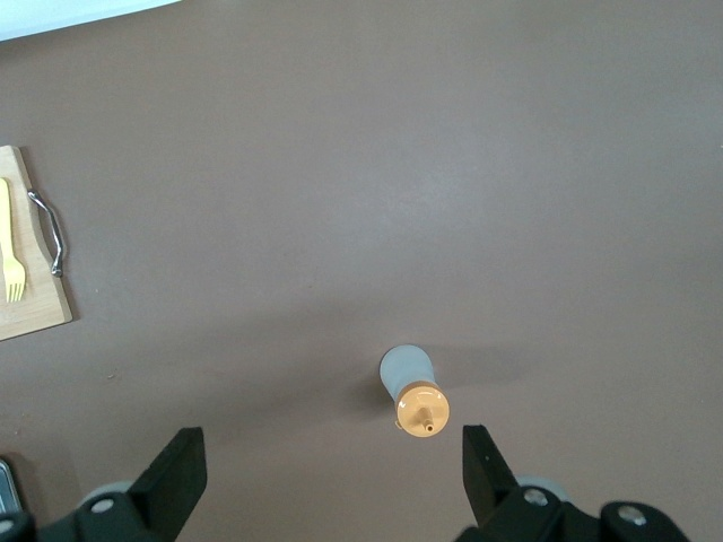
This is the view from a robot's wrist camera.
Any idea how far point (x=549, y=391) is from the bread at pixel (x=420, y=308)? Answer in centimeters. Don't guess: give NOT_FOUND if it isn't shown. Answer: NOT_FOUND
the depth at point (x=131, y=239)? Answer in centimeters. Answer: 58.2
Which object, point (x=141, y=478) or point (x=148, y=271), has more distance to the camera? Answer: point (x=148, y=271)
